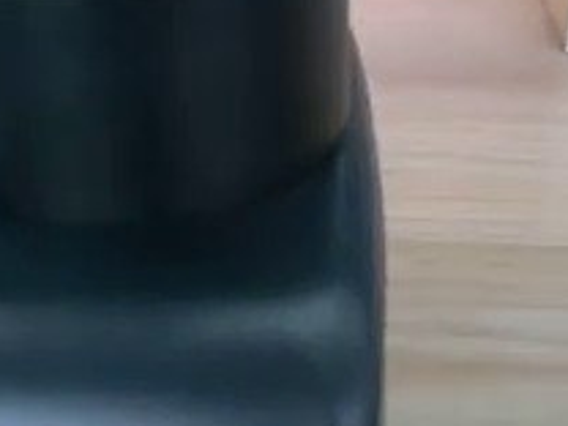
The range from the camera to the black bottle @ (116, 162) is 6.0 centimetres.
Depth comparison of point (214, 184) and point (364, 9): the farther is point (364, 9).
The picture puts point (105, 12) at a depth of 5.5 centimetres.
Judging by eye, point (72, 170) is 6.0 centimetres from the camera.
